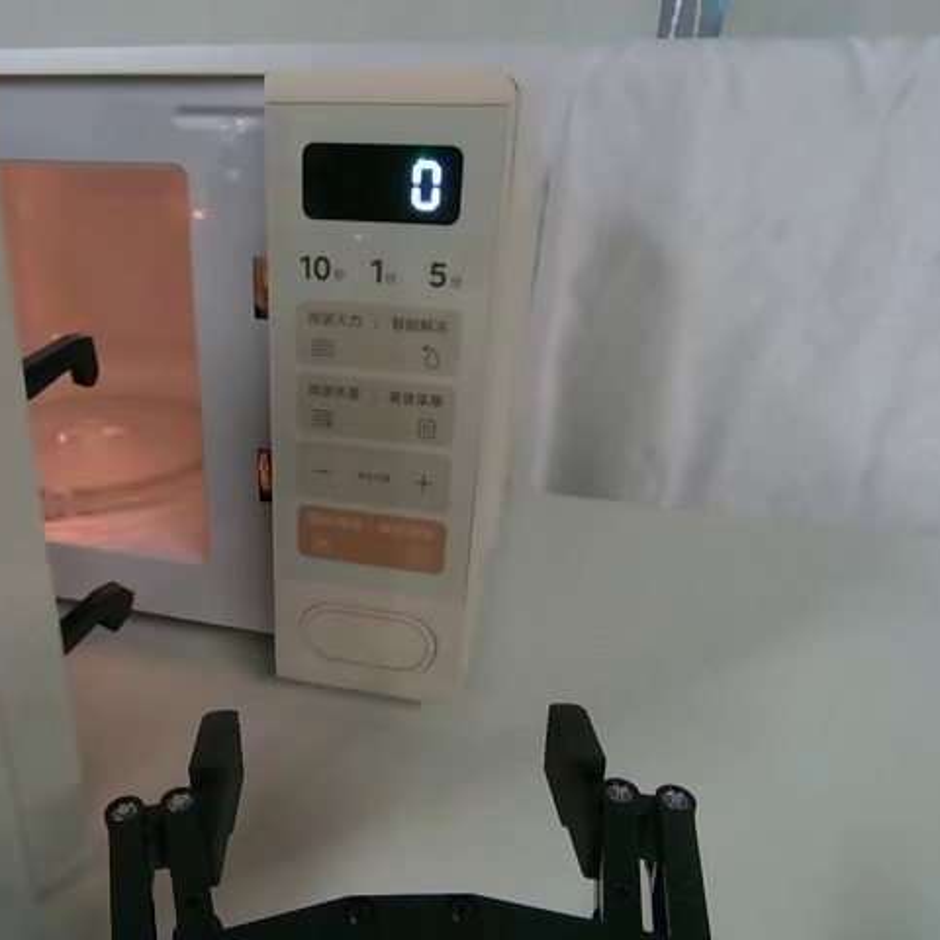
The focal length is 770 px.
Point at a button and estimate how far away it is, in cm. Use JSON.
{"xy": [367, 639], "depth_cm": 31.9}
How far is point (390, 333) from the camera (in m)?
0.27
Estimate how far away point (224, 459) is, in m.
0.30
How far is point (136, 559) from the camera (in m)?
0.37
